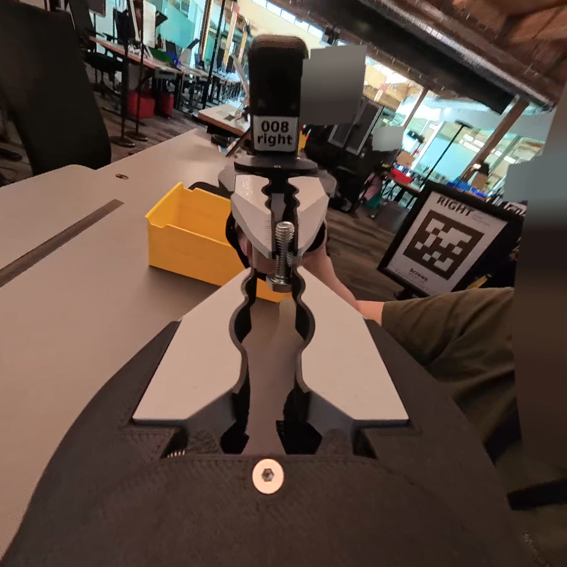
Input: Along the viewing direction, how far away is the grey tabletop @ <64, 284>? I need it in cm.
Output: 38.9 cm
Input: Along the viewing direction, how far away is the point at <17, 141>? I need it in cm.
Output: 211.9 cm
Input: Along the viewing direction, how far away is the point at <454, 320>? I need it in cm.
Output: 39.0 cm
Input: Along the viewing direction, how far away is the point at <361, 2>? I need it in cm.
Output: 479.5 cm
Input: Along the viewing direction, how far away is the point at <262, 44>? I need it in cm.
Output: 19.3 cm
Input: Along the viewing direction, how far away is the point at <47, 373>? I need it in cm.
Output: 28.7 cm
